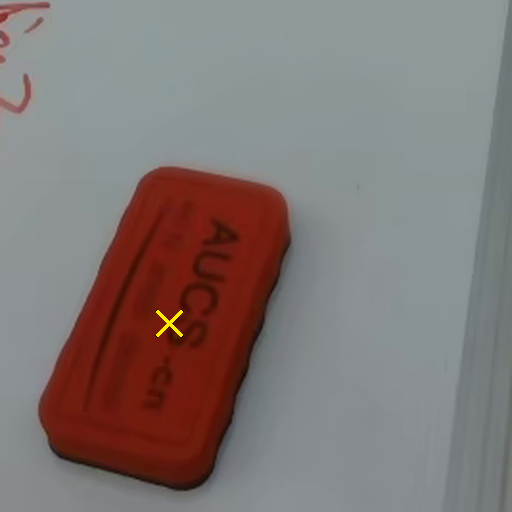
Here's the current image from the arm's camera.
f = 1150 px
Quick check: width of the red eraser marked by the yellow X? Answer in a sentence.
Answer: Edge to edge, the red eraser marked by the yellow X spans 5.9 cm.
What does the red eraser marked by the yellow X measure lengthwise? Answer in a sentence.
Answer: Taking its longest dimension, the red eraser marked by the yellow X measures about 11.2 cm.
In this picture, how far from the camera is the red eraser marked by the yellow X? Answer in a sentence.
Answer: The red eraser marked by the yellow X sits 38.9 cm from the camera.
